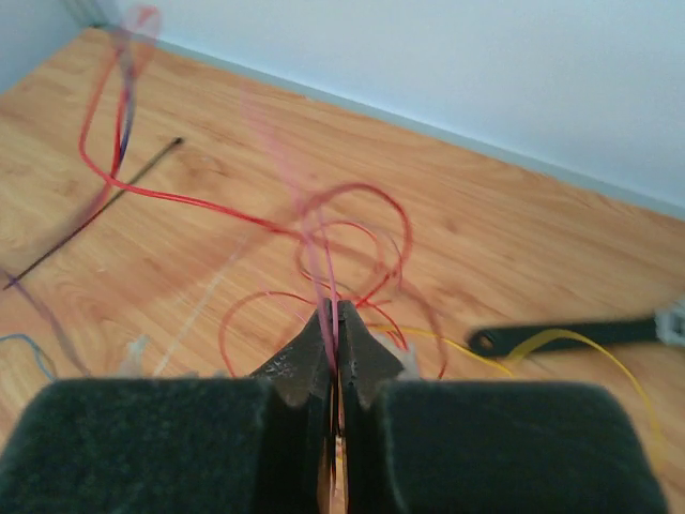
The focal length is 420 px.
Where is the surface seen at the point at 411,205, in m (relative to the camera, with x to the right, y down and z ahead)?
(0.067, -0.046, 0.390)

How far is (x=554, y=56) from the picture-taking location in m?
0.320

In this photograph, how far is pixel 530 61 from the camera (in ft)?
1.098

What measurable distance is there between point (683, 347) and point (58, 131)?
715mm

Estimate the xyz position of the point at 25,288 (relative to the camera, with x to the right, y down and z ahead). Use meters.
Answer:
(-0.327, 0.036, 0.428)

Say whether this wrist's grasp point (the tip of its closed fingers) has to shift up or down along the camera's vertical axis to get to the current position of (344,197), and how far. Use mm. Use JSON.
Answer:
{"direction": "up", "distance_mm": 75}

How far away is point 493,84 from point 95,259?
0.427 m

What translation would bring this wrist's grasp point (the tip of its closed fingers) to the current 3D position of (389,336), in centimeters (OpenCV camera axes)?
(4.6, 4.6, 18.2)

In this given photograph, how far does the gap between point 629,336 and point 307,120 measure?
14.54 inches

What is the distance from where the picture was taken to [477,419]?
0.105 feet

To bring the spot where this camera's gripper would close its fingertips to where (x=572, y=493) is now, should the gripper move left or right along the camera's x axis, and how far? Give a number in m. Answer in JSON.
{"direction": "right", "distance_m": 0.023}

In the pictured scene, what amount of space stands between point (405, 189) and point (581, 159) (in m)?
0.163

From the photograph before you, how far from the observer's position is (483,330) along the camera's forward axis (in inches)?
12.38

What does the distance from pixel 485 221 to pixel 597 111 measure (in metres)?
0.123

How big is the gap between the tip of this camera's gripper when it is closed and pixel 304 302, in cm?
21.4

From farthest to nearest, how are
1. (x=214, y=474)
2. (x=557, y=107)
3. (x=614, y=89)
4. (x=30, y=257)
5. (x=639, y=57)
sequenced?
1. (x=30, y=257)
2. (x=557, y=107)
3. (x=614, y=89)
4. (x=639, y=57)
5. (x=214, y=474)

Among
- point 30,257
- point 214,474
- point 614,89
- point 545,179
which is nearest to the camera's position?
point 214,474

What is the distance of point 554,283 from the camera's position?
327mm

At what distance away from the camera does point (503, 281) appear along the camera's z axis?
0.336m

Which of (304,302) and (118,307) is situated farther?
(118,307)

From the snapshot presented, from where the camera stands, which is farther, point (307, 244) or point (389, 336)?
point (307, 244)

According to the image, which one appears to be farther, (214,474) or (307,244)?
(307,244)

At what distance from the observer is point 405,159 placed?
16.52 inches

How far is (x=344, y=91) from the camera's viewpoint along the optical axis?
0.497m

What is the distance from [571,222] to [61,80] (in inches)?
28.11

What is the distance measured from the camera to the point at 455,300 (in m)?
0.336

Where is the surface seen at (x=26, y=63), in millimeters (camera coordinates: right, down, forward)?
(-514, -312, 676)
